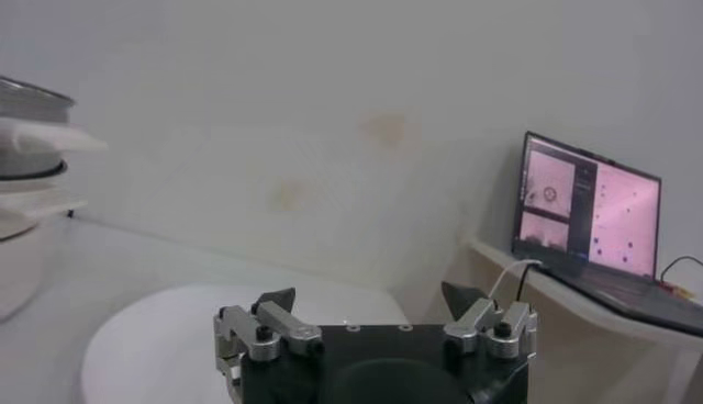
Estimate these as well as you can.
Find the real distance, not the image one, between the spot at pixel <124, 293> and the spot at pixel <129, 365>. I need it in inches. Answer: I'd say 6.7 inches.
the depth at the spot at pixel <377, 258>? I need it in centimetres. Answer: Around 77.2 centimetres.
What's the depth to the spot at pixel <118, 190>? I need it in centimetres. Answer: Somewhere near 66.0 centimetres.
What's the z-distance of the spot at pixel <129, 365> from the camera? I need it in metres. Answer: Close to 0.323 metres.
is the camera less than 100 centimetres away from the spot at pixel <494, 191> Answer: yes
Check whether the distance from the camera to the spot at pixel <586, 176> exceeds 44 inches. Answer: no
